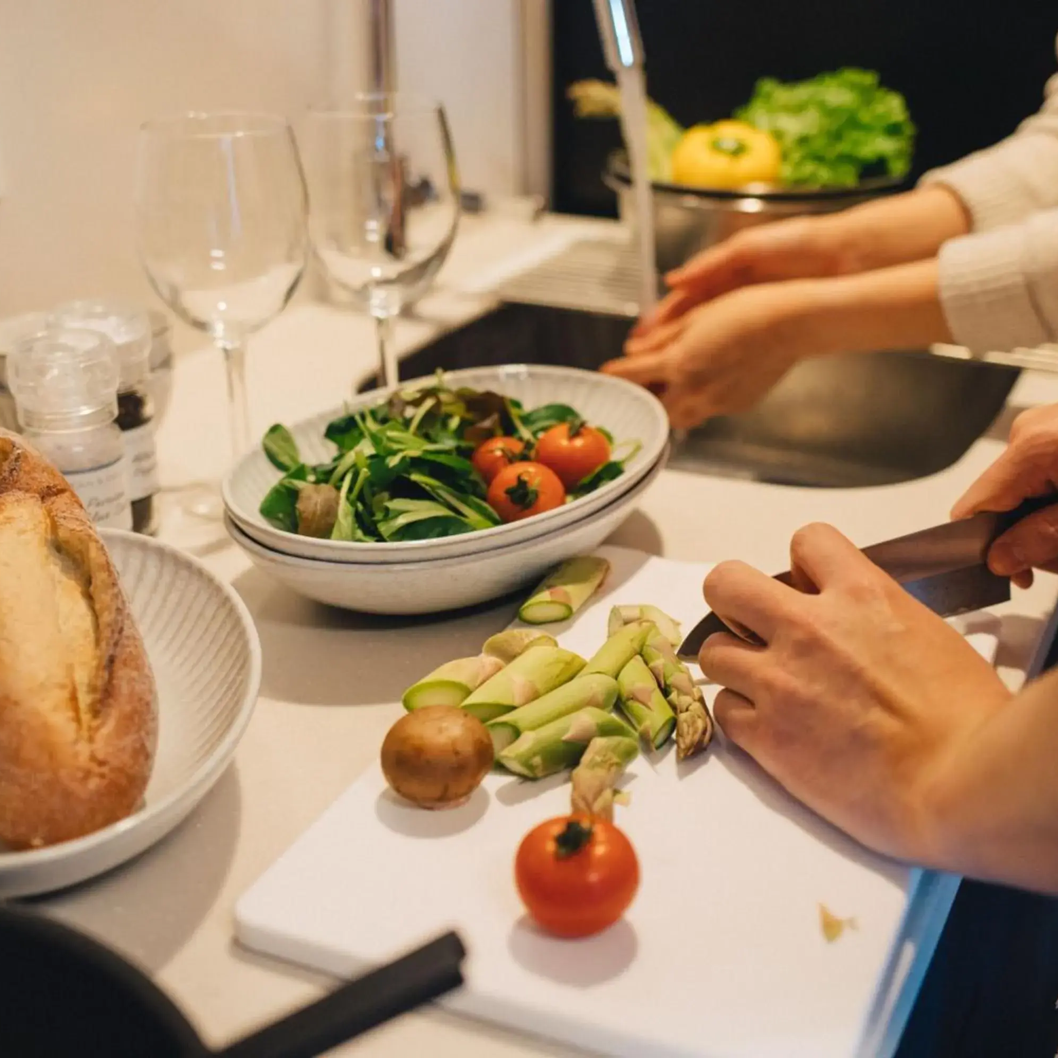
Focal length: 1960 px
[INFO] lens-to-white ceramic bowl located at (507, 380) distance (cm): 118.8
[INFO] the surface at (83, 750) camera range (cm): 78.4
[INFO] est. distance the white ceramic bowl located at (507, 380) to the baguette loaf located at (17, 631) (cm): 44.4
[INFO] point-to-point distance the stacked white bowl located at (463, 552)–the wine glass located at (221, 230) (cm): 24.0
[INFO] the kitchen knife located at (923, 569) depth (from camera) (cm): 98.2
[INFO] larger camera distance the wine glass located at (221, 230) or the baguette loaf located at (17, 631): wine glass
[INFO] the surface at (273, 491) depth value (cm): 102.2
